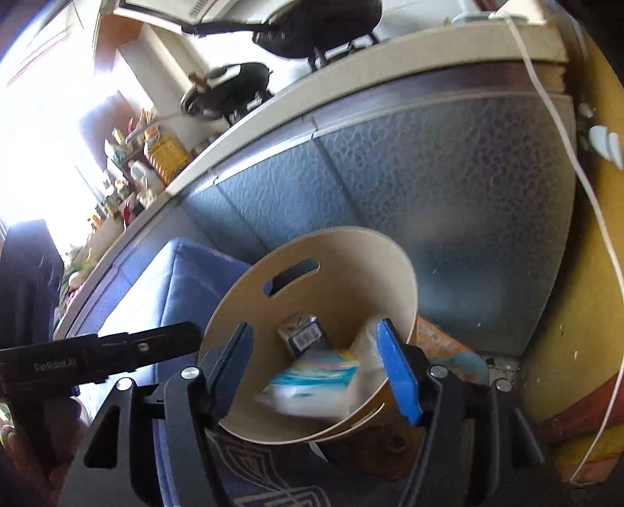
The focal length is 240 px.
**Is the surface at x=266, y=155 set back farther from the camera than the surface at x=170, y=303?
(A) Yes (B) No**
(A)

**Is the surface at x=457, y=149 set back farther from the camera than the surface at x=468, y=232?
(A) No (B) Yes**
(A)

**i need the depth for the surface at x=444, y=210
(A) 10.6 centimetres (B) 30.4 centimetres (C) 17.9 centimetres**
(B)

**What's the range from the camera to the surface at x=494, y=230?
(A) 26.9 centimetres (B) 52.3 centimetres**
(A)

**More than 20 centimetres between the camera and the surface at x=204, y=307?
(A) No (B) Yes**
(B)

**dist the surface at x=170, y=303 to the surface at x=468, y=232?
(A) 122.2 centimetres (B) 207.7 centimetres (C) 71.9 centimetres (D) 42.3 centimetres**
(D)

